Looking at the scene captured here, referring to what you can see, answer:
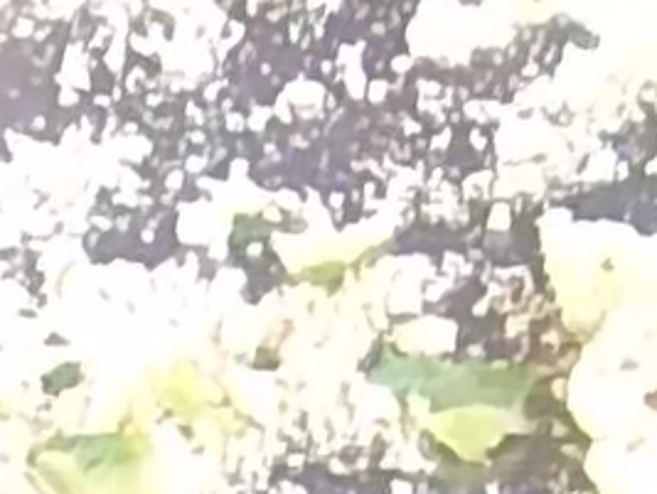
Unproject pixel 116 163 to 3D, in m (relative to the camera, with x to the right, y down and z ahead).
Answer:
(-0.098, -0.039, 0.746)

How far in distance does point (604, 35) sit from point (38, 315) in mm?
333

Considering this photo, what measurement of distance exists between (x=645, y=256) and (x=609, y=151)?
14.8cm

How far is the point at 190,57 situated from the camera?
0.814 metres

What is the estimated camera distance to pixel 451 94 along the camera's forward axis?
780 mm

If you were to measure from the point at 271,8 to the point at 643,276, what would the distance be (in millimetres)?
347

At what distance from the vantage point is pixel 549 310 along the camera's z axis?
625 millimetres

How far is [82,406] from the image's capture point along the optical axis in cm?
58.8

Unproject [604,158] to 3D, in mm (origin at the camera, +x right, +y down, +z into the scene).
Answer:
(123, -40, 717)

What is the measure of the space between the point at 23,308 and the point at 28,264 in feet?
0.120

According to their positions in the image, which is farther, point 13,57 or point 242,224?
point 13,57

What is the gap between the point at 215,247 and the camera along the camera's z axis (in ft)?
2.240

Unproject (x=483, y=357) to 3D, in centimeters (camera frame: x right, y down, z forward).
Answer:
(5.9, 4.2, 60.9)

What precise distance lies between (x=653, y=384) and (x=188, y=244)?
233mm

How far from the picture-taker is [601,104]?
748mm

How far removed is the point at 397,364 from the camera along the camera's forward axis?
0.602 metres

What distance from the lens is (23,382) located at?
1.994ft

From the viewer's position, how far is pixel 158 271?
2.155 ft

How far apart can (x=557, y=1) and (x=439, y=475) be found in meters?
0.355
